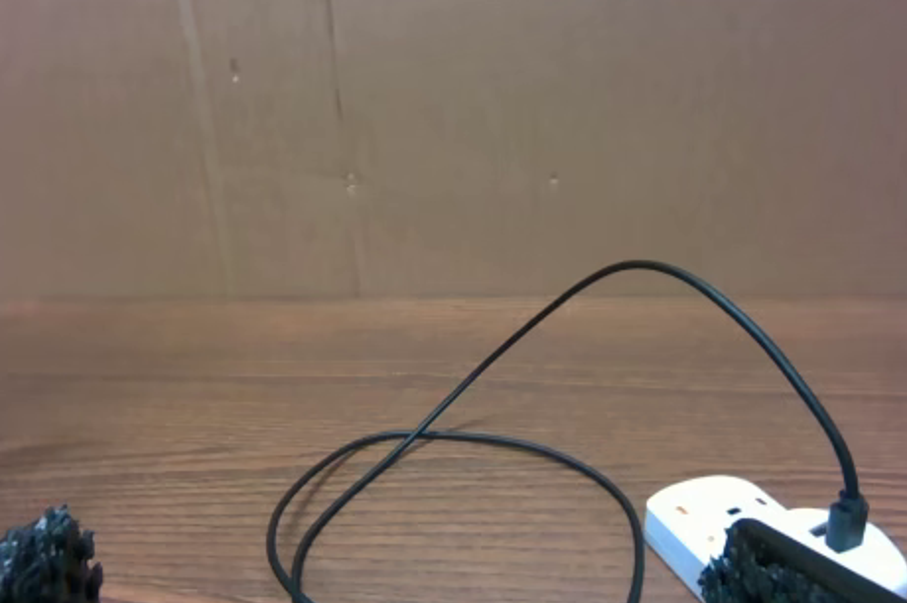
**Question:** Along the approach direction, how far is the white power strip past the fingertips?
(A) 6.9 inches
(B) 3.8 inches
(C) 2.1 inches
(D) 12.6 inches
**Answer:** (A) 6.9 inches

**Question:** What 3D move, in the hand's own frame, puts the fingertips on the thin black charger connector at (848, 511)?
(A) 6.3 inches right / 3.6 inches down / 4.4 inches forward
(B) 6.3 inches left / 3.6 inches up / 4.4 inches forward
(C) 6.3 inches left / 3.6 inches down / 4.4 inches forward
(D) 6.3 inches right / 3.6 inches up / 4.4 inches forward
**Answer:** (A) 6.3 inches right / 3.6 inches down / 4.4 inches forward

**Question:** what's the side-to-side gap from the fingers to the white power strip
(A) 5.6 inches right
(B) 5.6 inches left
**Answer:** (A) 5.6 inches right

